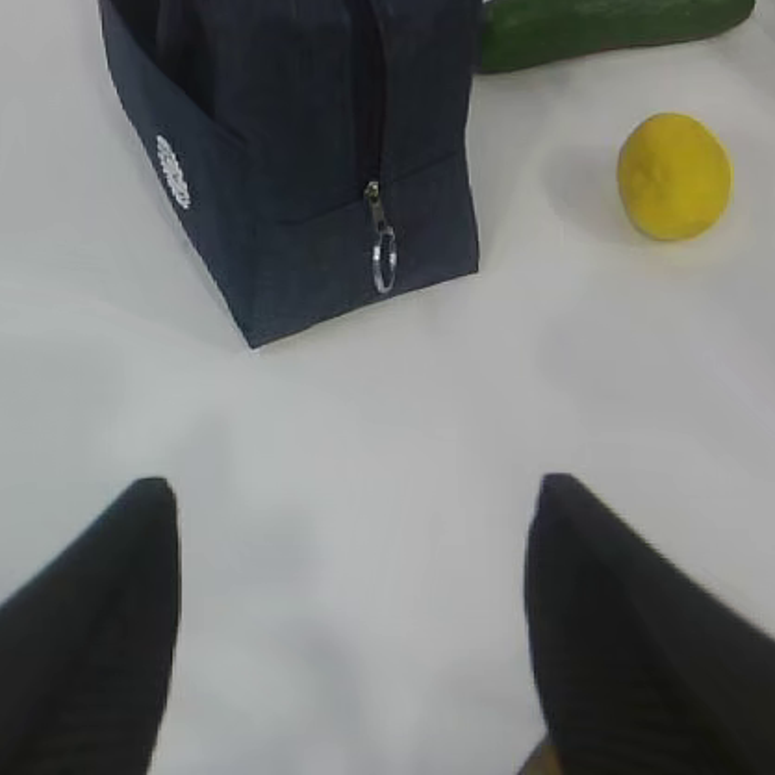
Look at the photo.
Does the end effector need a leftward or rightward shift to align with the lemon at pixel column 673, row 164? right
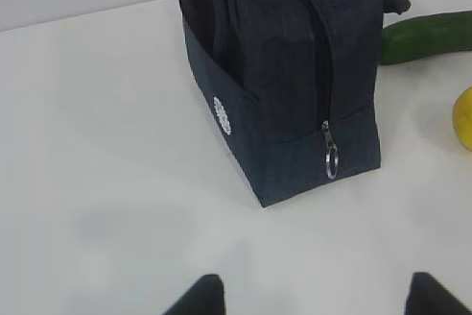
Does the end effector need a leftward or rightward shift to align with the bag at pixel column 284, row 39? left
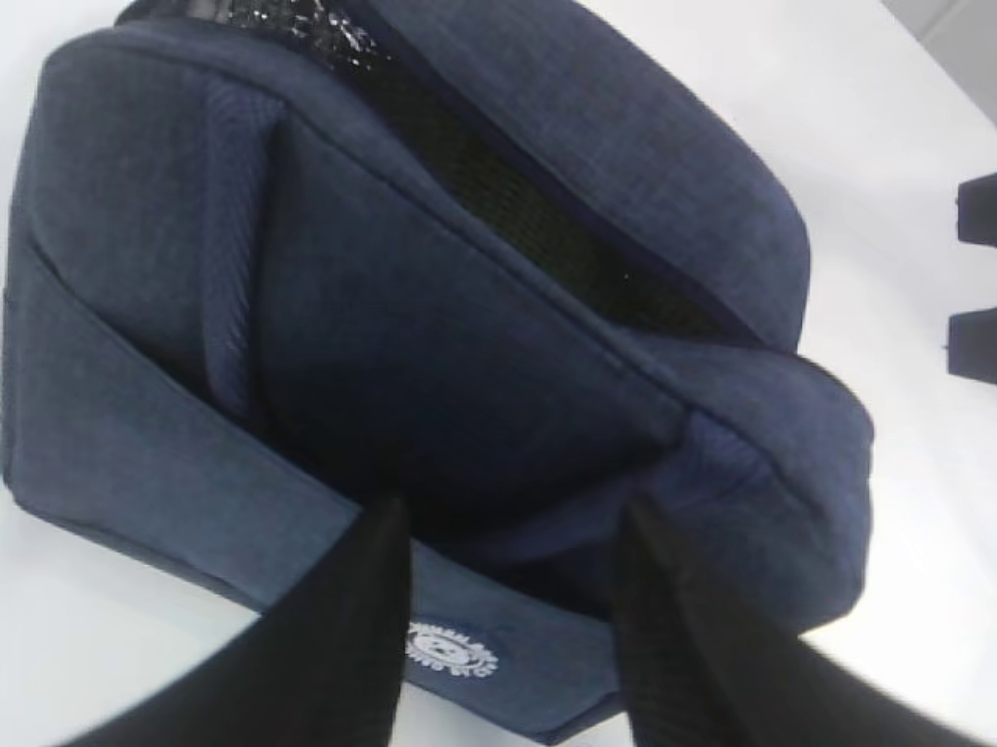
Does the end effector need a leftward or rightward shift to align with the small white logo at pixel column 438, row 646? left
